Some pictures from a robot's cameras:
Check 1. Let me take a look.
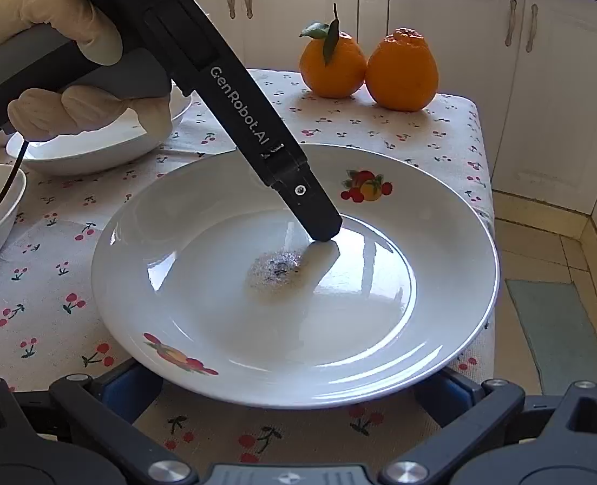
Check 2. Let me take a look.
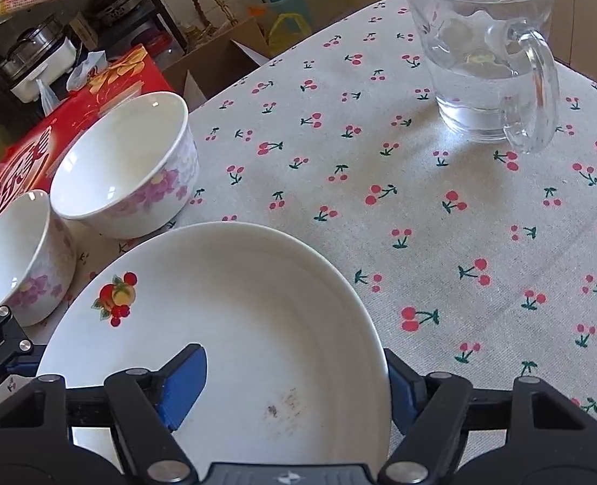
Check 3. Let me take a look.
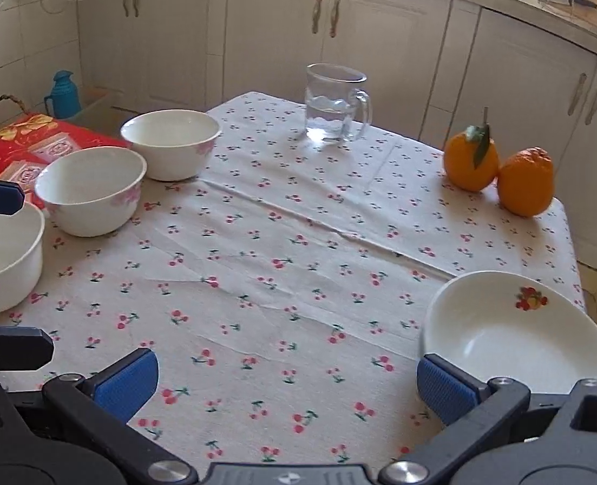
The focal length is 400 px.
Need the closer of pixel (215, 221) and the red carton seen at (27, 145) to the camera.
Pixel (215, 221).
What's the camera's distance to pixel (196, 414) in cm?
23.1 centimetres.
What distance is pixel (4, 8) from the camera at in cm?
109.9 centimetres.
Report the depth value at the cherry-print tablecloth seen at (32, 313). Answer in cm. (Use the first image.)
17.7 centimetres.
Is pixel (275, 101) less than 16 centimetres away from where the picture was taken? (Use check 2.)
No.
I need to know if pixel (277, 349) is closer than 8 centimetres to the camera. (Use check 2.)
No.
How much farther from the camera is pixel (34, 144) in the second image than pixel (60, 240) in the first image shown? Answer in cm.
28.4 centimetres.
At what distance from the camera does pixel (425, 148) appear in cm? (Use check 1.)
33.8 centimetres.
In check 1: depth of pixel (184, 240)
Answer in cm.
18.7 centimetres.
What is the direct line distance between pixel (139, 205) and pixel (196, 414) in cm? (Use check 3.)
23.9 centimetres.
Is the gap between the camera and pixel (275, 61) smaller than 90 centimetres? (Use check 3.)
No.
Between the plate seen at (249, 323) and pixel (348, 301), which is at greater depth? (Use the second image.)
The plate seen at (249, 323).
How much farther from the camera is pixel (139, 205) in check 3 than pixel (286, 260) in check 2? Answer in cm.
23.5 centimetres.
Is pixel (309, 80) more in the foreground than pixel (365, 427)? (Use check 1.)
No.
